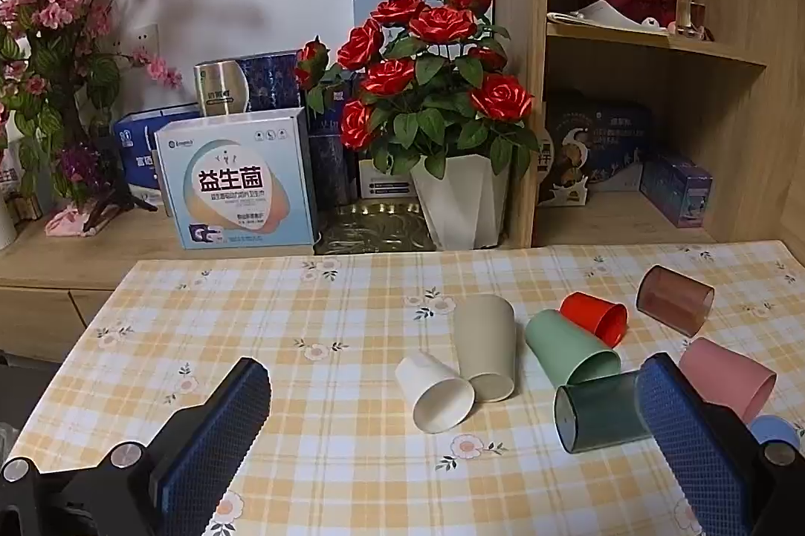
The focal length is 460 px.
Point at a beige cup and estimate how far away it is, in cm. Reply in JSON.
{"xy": [485, 322], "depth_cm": 48.1}
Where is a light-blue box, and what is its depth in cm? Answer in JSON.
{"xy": [237, 178], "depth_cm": 72.6}
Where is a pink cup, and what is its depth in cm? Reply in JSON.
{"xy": [728, 378], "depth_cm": 39.4}
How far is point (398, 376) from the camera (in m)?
0.445
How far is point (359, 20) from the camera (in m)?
0.814
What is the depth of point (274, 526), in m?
0.313
